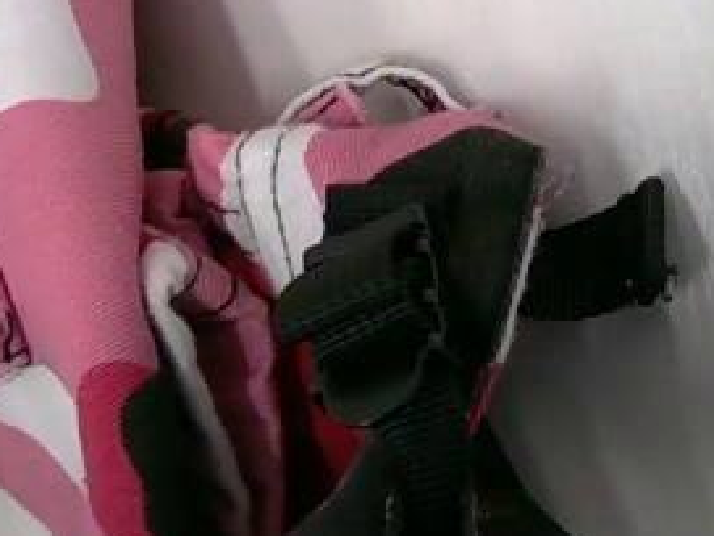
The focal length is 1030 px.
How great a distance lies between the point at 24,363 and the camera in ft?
0.499

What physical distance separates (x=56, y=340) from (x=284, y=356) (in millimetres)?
31

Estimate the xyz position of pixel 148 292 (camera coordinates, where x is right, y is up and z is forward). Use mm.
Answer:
(-28, -3, 140)

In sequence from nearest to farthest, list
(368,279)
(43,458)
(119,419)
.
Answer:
1. (368,279)
2. (119,419)
3. (43,458)

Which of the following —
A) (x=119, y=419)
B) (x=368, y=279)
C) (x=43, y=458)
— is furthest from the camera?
(x=43, y=458)

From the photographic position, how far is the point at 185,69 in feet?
0.645

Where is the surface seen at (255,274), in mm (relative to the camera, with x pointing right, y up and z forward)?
(-14, -1, 146)

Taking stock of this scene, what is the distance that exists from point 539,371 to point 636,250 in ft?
0.094

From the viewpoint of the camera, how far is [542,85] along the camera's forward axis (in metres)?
0.139

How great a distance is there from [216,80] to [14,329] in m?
0.062

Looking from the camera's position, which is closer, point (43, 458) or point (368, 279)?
point (368, 279)

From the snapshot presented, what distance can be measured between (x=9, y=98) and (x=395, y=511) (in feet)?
0.268

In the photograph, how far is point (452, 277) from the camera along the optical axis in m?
0.115

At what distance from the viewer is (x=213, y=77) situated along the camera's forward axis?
0.625 ft

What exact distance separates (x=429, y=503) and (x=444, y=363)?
1.5 centimetres

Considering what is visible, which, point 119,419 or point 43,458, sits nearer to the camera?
point 119,419

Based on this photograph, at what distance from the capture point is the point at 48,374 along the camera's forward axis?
0.486 feet

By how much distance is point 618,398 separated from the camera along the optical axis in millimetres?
138

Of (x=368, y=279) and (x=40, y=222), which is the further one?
(x=40, y=222)

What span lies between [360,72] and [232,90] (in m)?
0.034

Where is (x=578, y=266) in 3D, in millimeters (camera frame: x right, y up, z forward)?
(29, 0, 131)

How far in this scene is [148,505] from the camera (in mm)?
133

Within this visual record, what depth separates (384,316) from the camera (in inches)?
4.30
